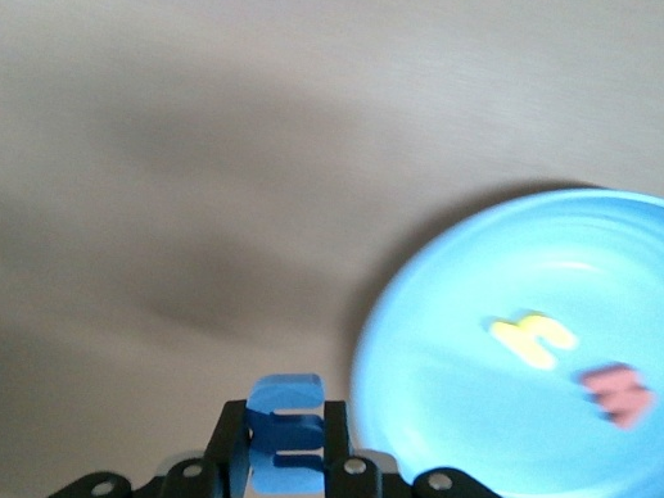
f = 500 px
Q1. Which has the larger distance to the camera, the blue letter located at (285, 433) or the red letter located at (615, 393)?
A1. The red letter.

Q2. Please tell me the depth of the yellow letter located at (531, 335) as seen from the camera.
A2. 243 mm.

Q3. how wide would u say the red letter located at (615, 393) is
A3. 24 mm.

